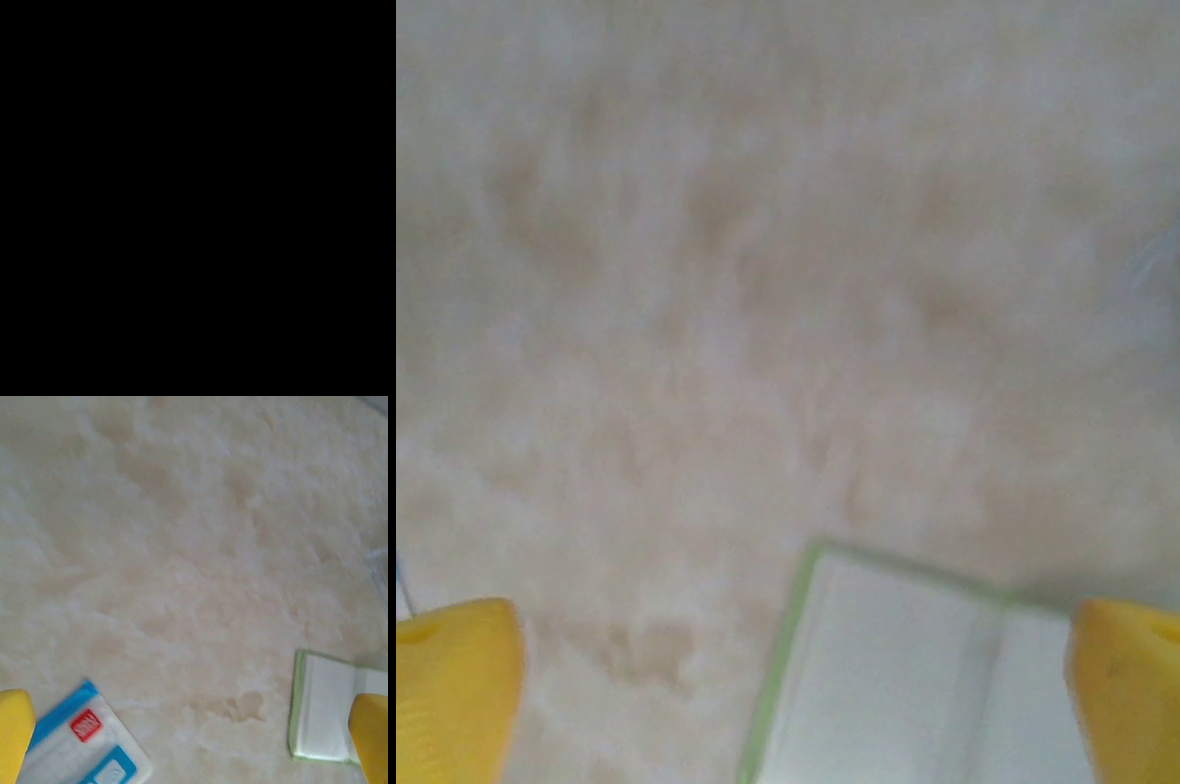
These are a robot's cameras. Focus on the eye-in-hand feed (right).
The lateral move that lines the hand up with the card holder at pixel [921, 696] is 4.8 cm right.
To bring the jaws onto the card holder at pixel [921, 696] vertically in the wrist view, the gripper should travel 15.7 cm down.
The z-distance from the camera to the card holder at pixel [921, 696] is 26.9 cm.
